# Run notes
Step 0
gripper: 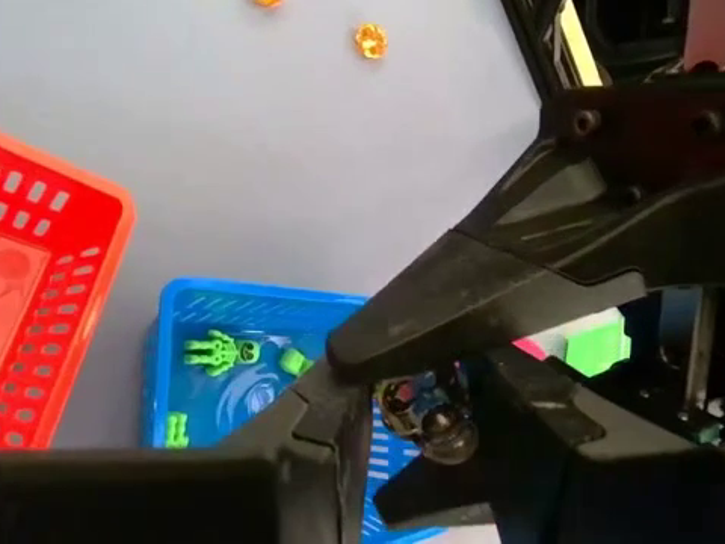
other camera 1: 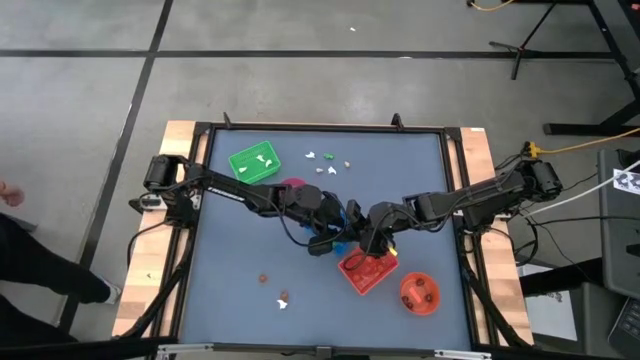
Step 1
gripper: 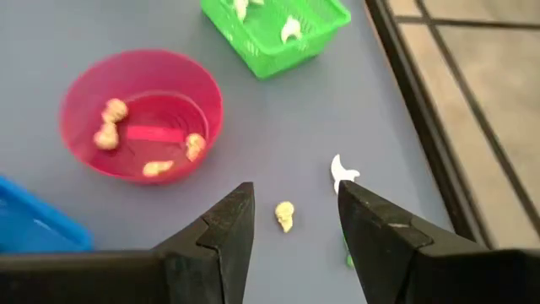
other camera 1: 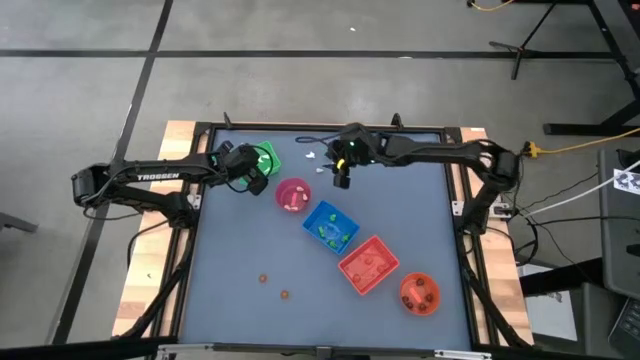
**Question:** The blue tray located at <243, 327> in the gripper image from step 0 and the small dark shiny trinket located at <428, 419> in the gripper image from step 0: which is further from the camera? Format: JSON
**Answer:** {"answer": "blue tray"}

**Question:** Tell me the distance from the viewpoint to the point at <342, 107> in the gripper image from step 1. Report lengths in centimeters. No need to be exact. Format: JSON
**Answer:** {"answer_cm": 30}

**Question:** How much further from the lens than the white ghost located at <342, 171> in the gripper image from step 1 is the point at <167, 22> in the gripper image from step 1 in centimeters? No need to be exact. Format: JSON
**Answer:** {"answer_cm": 6}

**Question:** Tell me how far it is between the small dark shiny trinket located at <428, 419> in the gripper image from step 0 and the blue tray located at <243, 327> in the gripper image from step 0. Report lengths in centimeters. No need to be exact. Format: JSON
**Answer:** {"answer_cm": 16}

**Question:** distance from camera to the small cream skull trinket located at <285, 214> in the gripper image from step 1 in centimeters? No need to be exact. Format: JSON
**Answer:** {"answer_cm": 23}

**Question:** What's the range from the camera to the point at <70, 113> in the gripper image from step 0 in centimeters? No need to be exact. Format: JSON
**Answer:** {"answer_cm": 21}

